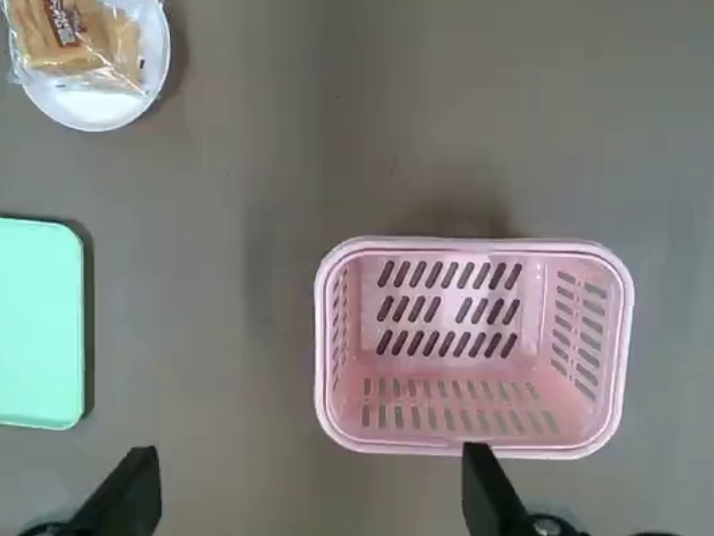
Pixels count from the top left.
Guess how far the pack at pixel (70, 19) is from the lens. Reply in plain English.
It's roughly 19.4 in from the lens.
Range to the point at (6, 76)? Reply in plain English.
The camera is 23.2 in from the point at (6, 76).
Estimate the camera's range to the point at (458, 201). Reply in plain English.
Around 23.1 in.
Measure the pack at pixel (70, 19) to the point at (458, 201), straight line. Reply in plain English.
They're about 17.1 in apart.
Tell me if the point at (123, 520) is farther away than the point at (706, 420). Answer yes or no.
no
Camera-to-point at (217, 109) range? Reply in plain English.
The depth is 22.9 in.
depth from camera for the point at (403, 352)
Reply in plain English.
I'd estimate 24.4 in.
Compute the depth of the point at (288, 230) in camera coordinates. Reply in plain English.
Roughly 23.7 in from the viewpoint.
